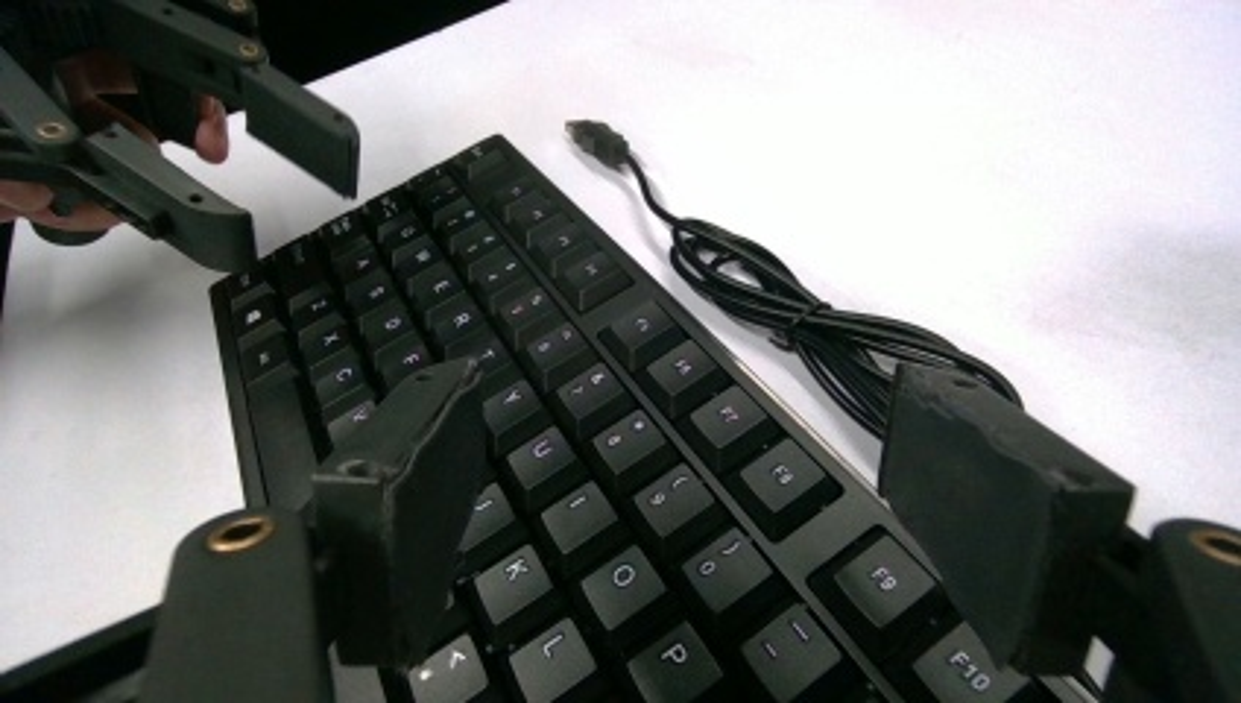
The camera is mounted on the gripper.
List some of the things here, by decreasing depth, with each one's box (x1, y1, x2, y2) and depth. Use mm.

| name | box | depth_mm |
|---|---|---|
| black USB cable | [568, 120, 1021, 439] | 168 |
| black keyboard | [211, 138, 1086, 703] | 136 |

